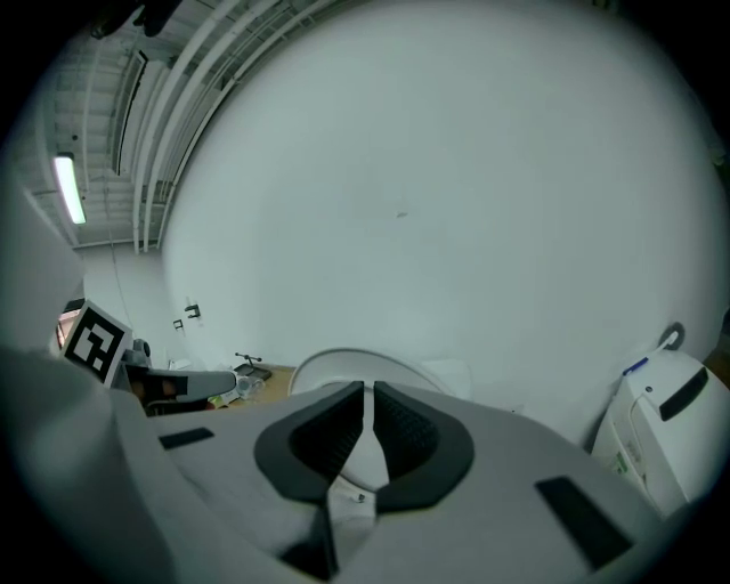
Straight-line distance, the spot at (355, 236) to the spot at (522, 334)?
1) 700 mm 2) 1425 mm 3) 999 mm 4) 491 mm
4
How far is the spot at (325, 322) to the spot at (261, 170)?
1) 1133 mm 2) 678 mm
2
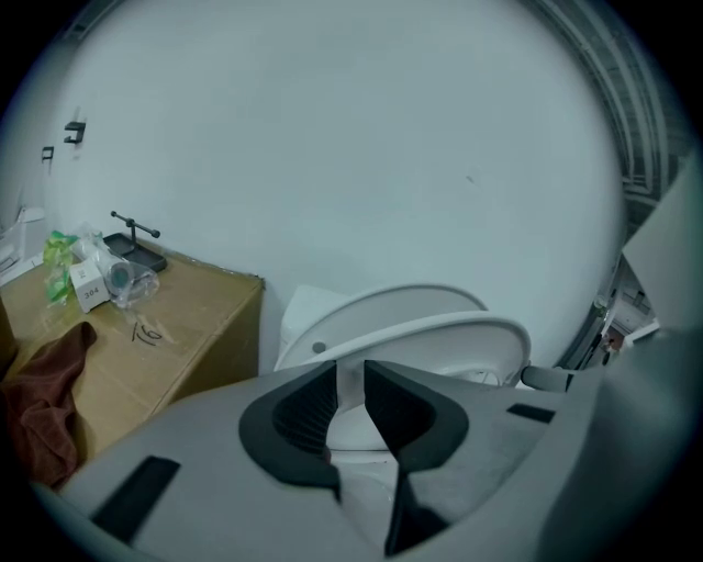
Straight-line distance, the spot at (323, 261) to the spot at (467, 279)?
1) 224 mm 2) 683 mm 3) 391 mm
3
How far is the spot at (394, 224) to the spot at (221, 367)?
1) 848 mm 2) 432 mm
2
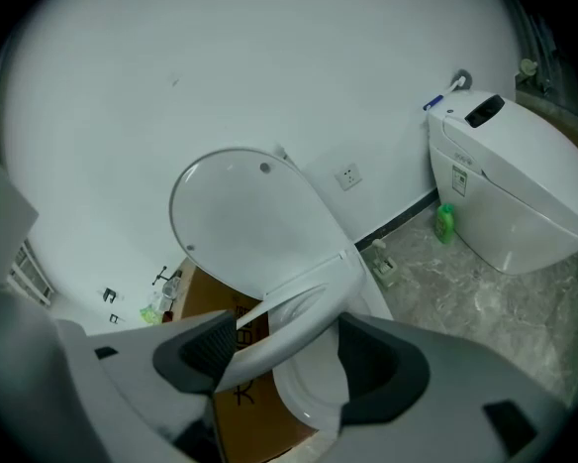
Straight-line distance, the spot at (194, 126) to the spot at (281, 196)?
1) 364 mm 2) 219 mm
1
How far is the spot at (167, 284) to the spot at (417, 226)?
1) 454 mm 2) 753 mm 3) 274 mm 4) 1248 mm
4
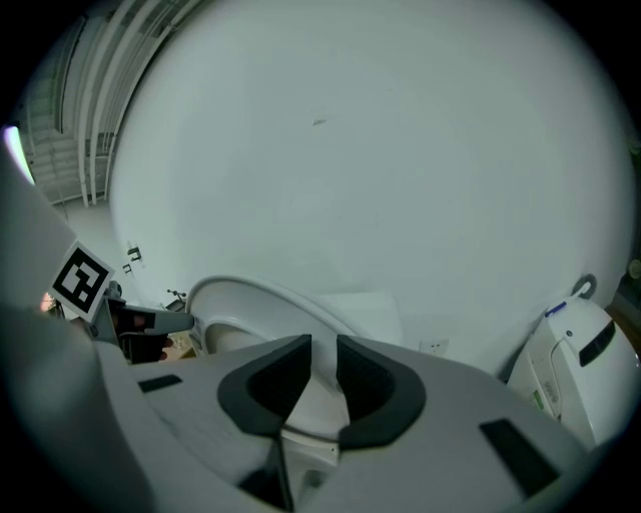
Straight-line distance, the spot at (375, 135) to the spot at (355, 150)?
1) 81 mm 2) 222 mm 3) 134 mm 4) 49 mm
4
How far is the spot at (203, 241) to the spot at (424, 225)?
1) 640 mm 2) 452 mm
1
